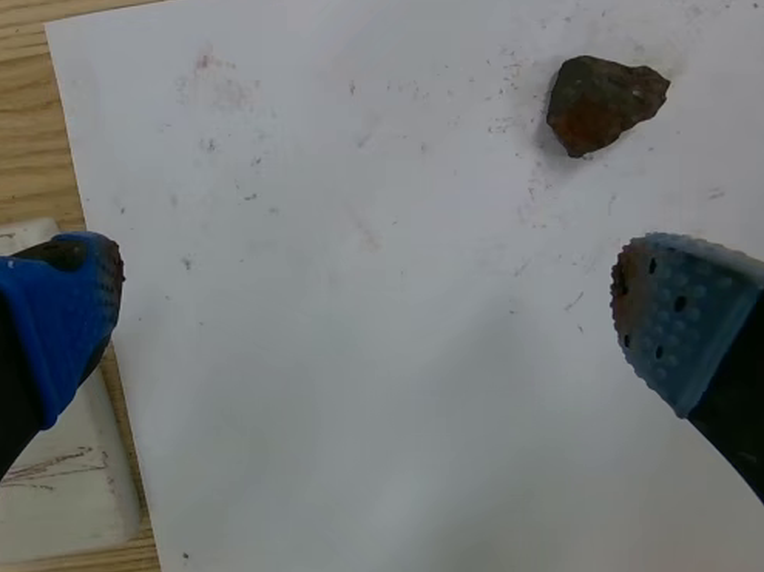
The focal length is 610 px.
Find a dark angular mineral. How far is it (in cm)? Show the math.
Pixel: (601, 97)
Endpoints: (549, 100), (646, 118)
Size in pixels = √((646 − 549)² + (118 − 100)²) = 99 px
Actual size ≈ 2.4 cm
Depth = focal length × actual size / size in pixels = 610 × 2.4 / 99 = 14.8 cm
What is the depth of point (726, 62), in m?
0.16
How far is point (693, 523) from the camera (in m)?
0.19
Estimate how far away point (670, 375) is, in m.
0.09
